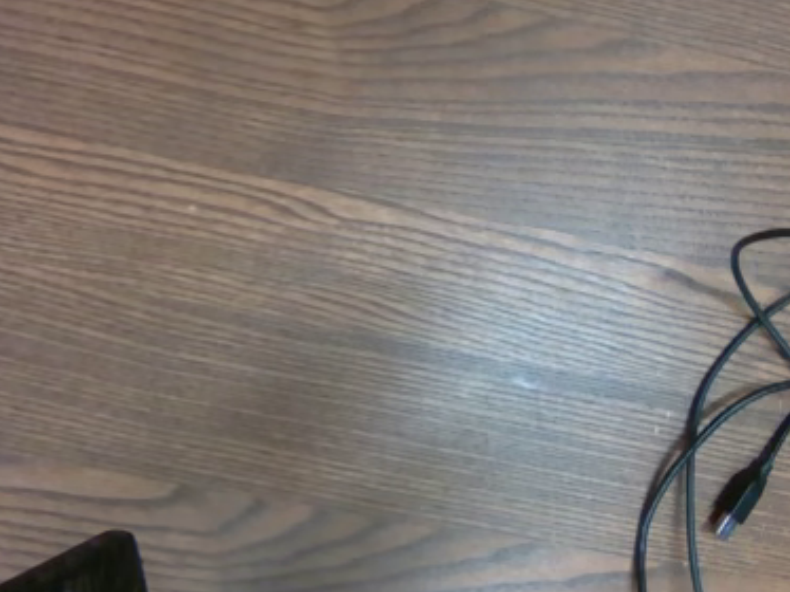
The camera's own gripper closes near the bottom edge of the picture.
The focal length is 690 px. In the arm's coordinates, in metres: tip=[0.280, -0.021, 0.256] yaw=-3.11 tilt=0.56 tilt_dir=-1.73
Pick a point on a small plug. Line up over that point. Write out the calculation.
Small plug: pixel (744, 489)
Spot straight below the gripper: (427, 443)
Error right in the picture ≈ 0.170 m
Error up in the picture ≈ -0.023 m
Picture right, in the arm's axes = (cos(yaw), sin(yaw)) = (cos(-3.11), sin(-3.11)) = (-1.000, -0.032)
Picture up, in the arm's axes = (-sin(yaw), cos(yaw)) = (0.032, -1.000)
Move = error right × picture right + error up × picture up = 0.170 × (-1.000, -0.032) + (-0.023) × (0.032, -1.000) = (-0.171, 0.018) m
Target = tip + move = (0.280, -0.021) + (-0.171, 0.018) = (0.109, -0.003) m
Length of the move = √((-0.171)² + 0.018²) = 0.172 m
Lined up before moving (within 0.02 m)? 0.172 ≥ 0.02, so no
